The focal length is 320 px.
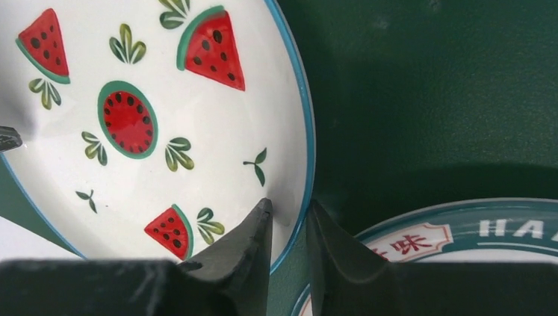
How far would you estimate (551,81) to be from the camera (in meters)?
0.110

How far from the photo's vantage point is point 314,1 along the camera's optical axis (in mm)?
133

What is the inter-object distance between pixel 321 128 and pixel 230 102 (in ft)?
0.140

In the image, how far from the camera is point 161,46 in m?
0.151

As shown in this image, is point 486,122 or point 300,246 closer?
point 486,122

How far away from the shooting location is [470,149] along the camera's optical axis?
4.93 inches

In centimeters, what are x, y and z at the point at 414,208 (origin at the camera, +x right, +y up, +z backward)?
(6.0, -2.2, -14.0)

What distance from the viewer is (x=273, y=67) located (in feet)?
0.430

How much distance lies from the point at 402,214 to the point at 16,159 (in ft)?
0.773

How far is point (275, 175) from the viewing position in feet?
0.487

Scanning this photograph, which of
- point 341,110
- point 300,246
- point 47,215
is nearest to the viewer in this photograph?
point 341,110

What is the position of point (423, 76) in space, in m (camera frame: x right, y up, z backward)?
(0.057, 0.032, -0.125)

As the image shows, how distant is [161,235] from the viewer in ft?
0.644

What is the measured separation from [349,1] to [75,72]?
0.149m

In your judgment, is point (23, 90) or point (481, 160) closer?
point (481, 160)

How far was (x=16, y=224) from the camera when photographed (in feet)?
0.868

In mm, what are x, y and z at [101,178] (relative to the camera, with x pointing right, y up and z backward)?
(-107, -12, -199)

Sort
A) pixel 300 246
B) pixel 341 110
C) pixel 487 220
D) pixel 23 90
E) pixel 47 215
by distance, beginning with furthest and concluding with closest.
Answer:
pixel 47 215, pixel 23 90, pixel 300 246, pixel 341 110, pixel 487 220

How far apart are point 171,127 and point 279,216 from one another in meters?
0.071

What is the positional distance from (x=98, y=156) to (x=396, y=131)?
0.550ft

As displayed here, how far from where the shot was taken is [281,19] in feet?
0.405

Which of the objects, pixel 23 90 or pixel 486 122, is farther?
pixel 23 90

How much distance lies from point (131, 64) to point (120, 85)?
14mm
